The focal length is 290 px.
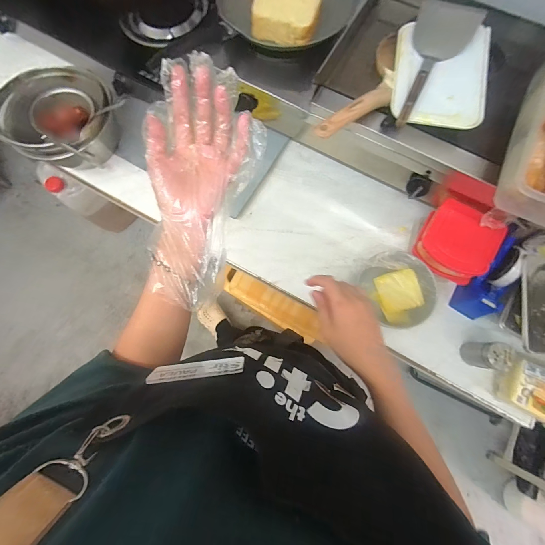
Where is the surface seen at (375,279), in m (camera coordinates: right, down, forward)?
(0.216, 0.015, 0.599)

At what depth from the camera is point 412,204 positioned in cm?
63.5

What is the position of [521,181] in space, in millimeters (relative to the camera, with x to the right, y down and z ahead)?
(337, -123, 386)

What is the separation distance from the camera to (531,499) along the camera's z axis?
1009mm

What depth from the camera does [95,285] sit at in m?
1.393

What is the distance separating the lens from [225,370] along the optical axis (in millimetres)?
234

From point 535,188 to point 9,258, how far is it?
189.1 centimetres

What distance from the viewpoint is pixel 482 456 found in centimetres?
116.7

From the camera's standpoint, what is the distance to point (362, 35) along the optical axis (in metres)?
0.603

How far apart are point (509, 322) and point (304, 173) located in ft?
1.673

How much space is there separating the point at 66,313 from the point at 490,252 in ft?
5.129

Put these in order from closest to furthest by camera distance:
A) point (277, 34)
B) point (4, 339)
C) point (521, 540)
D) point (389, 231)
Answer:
point (277, 34)
point (389, 231)
point (521, 540)
point (4, 339)

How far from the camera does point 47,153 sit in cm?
59.1

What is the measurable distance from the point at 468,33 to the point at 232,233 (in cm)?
54.5

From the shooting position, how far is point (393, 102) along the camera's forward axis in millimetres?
479

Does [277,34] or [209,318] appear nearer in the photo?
[277,34]

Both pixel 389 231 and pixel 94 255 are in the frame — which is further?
pixel 94 255

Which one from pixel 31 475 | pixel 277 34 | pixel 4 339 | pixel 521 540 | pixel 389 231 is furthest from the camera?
pixel 4 339

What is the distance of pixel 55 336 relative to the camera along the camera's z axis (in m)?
1.282

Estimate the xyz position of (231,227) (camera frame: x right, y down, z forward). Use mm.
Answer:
(-94, -101, 648)

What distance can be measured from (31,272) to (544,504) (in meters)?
2.261

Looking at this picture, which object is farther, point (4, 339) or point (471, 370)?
point (4, 339)

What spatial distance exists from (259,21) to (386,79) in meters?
0.250
